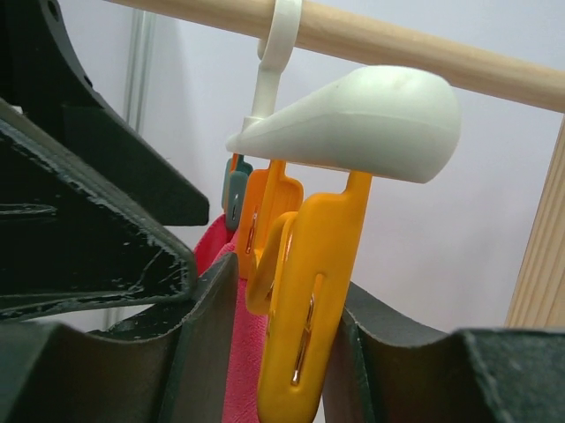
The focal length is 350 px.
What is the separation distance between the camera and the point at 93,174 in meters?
0.079

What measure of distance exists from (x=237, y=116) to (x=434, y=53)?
1.465 feet

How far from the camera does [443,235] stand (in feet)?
1.633

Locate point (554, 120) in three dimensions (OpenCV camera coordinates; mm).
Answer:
(343, -119, 431)

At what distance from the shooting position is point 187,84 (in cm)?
67.3

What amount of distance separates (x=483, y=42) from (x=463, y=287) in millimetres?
341

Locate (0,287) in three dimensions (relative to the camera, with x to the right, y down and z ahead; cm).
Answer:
(-6.3, 1.6, 7.6)

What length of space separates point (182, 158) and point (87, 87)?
56.3 centimetres

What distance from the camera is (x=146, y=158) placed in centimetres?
15.2

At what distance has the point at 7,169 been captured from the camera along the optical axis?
0.235ft

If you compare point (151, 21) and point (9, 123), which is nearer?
point (9, 123)

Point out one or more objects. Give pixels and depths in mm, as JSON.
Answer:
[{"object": "end orange clip", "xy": [309, 264], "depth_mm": 80}]

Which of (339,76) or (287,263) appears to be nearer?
(287,263)

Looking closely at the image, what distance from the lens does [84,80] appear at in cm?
14.7

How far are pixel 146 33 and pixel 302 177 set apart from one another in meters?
0.427

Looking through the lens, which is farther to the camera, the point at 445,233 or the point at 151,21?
the point at 151,21

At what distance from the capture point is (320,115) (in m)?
0.071

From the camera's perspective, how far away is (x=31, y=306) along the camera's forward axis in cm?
7.7
